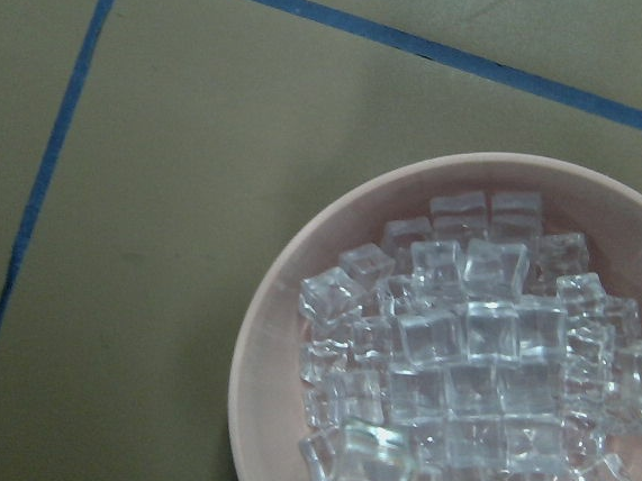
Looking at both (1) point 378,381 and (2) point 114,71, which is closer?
(1) point 378,381

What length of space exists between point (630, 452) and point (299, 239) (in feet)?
0.61

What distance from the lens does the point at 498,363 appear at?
0.23 meters

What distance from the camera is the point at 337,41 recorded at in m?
0.30

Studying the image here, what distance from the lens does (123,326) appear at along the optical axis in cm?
31.6

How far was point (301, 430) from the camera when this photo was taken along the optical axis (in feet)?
0.85

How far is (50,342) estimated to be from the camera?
321 millimetres

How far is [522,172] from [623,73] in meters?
0.14

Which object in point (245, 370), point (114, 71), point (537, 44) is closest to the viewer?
point (245, 370)

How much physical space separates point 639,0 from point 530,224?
155 millimetres

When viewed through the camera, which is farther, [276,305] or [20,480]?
[20,480]

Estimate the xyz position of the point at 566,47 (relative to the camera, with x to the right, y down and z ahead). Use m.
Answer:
(0.136, -0.107, 0.287)

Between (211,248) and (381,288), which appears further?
(211,248)

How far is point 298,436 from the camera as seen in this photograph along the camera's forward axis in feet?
0.85

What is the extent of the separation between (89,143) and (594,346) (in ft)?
0.97

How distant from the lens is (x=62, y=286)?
320 mm

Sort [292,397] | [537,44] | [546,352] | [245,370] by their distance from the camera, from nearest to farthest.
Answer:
[245,370], [546,352], [292,397], [537,44]

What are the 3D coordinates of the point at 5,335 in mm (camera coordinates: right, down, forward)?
(-198, 60, 324)

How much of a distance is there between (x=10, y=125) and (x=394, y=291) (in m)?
0.26

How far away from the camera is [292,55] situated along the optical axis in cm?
30.3

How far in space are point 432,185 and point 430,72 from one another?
105 millimetres

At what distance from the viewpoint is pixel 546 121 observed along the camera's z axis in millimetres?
289

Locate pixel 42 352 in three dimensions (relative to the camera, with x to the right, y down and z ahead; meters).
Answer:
(-0.173, 0.070, 0.322)
